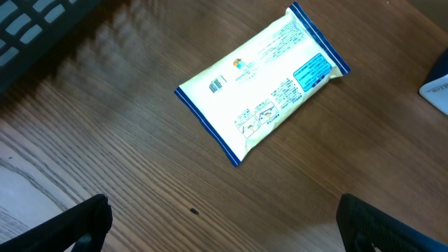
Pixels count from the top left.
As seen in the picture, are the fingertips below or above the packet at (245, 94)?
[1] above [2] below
[2]
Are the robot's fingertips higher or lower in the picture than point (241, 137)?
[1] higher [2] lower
[2]
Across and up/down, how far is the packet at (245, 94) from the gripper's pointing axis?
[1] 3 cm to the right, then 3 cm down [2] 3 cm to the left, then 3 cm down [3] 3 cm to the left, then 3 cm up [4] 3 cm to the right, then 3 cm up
[1]
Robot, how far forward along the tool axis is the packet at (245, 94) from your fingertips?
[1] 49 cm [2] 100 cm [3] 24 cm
[3]
